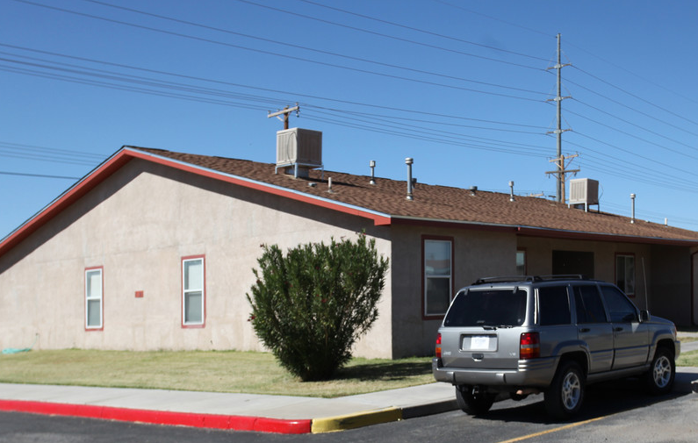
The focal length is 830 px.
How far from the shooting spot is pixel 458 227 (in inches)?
752

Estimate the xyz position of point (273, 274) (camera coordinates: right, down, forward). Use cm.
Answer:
(-135, 94, 1488)

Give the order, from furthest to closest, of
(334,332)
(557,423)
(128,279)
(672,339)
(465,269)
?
1. (128,279)
2. (465,269)
3. (334,332)
4. (672,339)
5. (557,423)

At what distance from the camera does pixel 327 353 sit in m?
14.9

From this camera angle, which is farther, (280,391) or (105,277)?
(105,277)

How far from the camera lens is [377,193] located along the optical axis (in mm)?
21601

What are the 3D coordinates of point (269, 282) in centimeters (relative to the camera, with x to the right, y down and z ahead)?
(-141, 108, 1483)

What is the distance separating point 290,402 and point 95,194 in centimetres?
1679

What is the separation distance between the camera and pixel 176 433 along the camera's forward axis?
10678 millimetres

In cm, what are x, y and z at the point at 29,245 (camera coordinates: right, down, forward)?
(-1133, 84, 2963)

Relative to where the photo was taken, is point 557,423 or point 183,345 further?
point 183,345

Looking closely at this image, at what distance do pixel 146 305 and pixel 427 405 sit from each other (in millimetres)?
14725

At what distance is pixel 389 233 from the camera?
18.0m

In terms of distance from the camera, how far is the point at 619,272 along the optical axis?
2820 centimetres

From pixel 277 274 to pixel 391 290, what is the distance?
12.5 ft

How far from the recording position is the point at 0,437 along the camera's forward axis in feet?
35.8

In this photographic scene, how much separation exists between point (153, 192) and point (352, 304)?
36.6 feet

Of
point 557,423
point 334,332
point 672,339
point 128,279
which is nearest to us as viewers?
point 557,423

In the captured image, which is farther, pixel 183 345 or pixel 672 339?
pixel 183 345

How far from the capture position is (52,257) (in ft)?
93.6

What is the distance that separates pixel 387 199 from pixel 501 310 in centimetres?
982

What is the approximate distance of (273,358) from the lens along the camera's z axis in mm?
19310

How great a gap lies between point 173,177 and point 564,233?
11.1 metres
